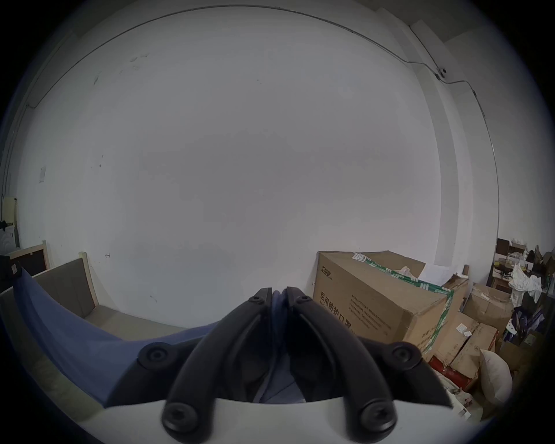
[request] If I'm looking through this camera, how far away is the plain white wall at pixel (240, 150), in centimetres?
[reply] approximately 71.8 cm
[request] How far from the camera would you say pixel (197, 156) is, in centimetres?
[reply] approximately 68.3 cm
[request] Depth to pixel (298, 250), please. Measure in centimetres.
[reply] approximately 82.6 cm
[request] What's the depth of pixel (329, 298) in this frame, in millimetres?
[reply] approximately 683 mm
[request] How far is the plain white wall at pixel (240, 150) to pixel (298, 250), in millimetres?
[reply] approximately 573 mm
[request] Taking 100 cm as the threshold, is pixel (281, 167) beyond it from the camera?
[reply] no
